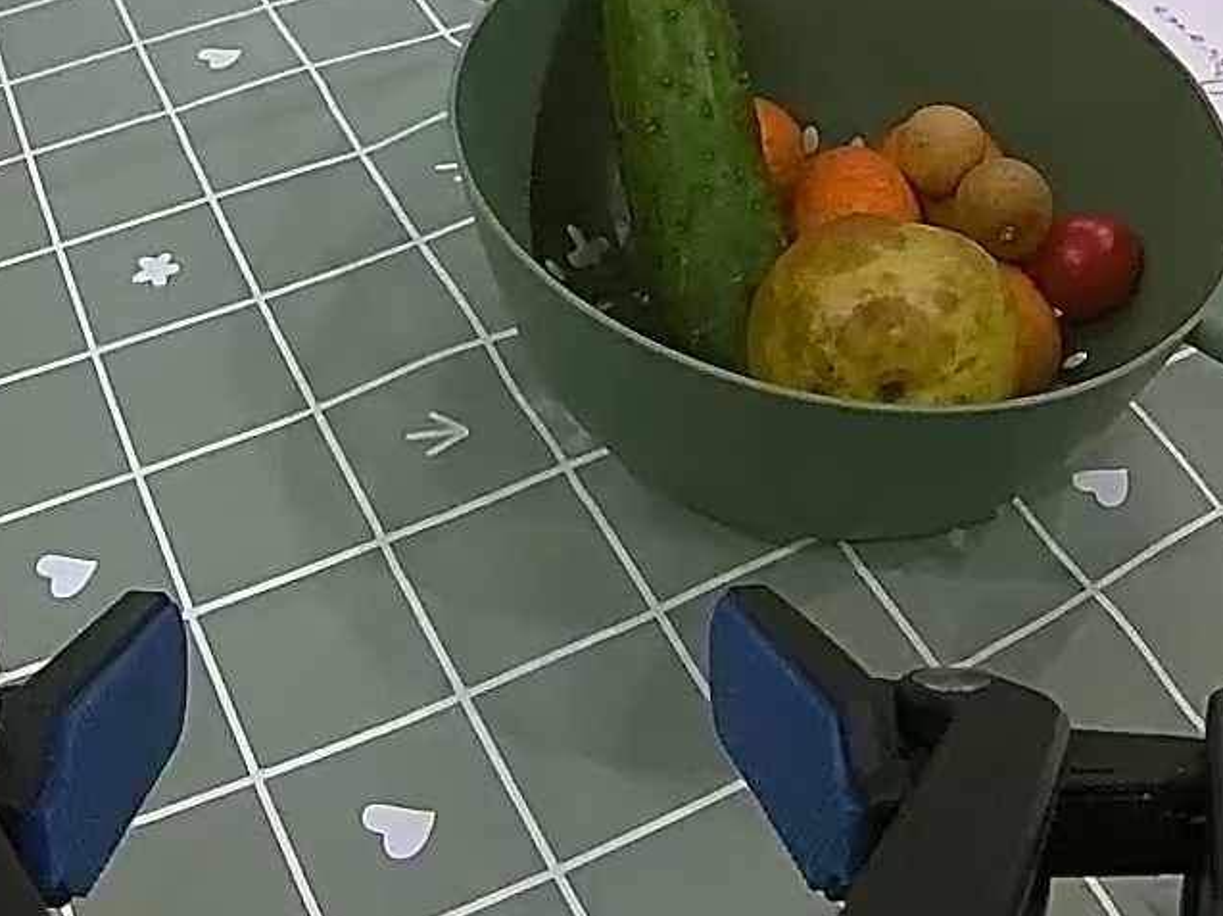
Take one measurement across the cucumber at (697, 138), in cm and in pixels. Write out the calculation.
Actual size ≈ 3.6 cm
Edge pixels: (616, 157), (755, 126)
Size in pixels = √((755 − 616)² + (157 − 126)²) = 142 px
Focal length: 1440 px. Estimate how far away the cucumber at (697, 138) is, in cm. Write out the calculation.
Depth = focal length × actual size / size in pixels = 1440 × 3.6 / 142 = 36.5 cm
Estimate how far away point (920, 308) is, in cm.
28.1
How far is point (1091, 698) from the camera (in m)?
0.30
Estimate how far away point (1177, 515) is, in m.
0.33
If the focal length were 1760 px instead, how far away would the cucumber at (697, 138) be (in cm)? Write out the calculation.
Depth = focal length × actual size / size in pixels = 1760 × 3.6 / 142 = 44.6 cm
